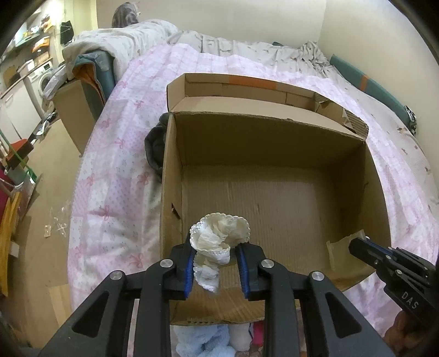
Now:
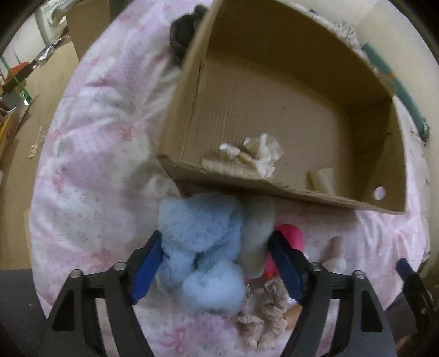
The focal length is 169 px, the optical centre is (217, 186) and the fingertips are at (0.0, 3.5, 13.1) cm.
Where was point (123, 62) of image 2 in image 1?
[116, 190]
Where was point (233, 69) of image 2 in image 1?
[208, 184]
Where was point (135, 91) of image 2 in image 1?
[133, 219]
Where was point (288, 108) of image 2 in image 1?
[263, 203]
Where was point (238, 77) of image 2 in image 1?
[213, 191]
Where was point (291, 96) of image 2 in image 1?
[264, 188]
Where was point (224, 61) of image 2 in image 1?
[199, 177]
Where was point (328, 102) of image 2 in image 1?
[302, 173]
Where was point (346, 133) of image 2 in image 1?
[326, 196]
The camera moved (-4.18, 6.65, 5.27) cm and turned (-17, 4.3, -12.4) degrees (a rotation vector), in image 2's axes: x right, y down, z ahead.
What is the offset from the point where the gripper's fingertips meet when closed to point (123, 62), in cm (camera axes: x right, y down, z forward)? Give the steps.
Match in image 1: (116, 190)
Lens distortion: too large to triangulate
Depth by eye ≈ 14.9 cm
Right of the camera ≈ -12.1 cm
Down from the camera ≈ -16.1 cm
Offset = (right, down, depth) - fingertips = (-12.1, -16.1, 14.9) - (0.0, 3.5, 13.1) = (-12.1, -19.6, 1.8) cm
Between the fingers? no
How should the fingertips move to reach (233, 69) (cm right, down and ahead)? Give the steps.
Match in image 1: (208, 184)
Lens distortion: too large to triangulate
Depth by eye ≈ 16.9 cm
Right of the camera ≈ 2.0 cm
Down from the camera ≈ -14.2 cm
Offset = (right, down, depth) - fingertips = (2.0, -14.2, 16.9) - (0.0, 3.5, 13.1) = (2.0, -17.7, 3.8) cm
Between the fingers? no
